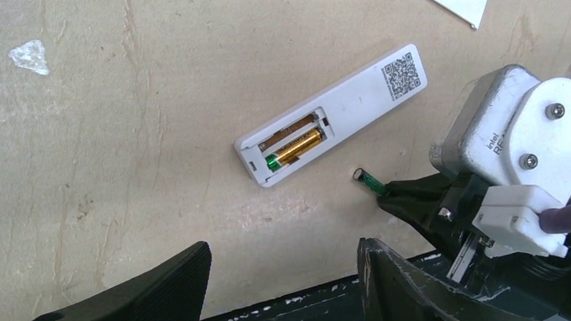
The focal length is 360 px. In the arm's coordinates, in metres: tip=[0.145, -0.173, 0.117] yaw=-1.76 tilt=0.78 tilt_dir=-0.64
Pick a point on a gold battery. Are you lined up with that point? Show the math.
Gold battery: pixel (285, 155)
Going straight down, the gripper lands at: (230, 197)
Gap right in the picture ≈ 0.033 m
Gap up in the picture ≈ 0.030 m
Picture right, in the arm's axes = (cos(yaw), sin(yaw)) = (cos(-1.76), sin(-1.76)) = (-0.188, -0.982)
Picture up, in the arm's axes = (-sin(yaw), cos(yaw)) = (0.982, -0.188)
Move = gap right * picture right + gap up * picture up = 0.033 * (-0.188, -0.982) + 0.030 * (0.982, -0.188) = (0.023, -0.038) m
Goal = tip + move = (0.145, -0.173) + (0.023, -0.038) = (0.168, -0.211) m
Distance to move = sqrt(0.023^2 + (-0.038)^2) = 0.044 m
Lined up (within 0.02 m)? 0.044 >= 0.02, so no
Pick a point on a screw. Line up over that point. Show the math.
Screw: pixel (555, 108)
Going straight down, the gripper lands at: (230, 197)
Gap right in the picture ≈ 0.074 m
Gap up in the picture ≈ 0.054 m
Picture right, in the arm's axes = (cos(yaw), sin(yaw)) = (cos(-1.76), sin(-1.76)) = (-0.188, -0.982)
Picture up, in the arm's axes = (-sin(yaw), cos(yaw)) = (0.982, -0.188)
Move = gap right * picture right + gap up * picture up = 0.074 * (-0.188, -0.982) + 0.054 * (0.982, -0.188) = (0.039, -0.083) m
Goal = tip + move = (0.145, -0.173) + (0.039, -0.083) = (0.184, -0.256) m
Distance to move = sqrt(0.039^2 + (-0.083)^2) = 0.092 m
Lined up already (within 0.02 m)? 0.092 >= 0.02, so no
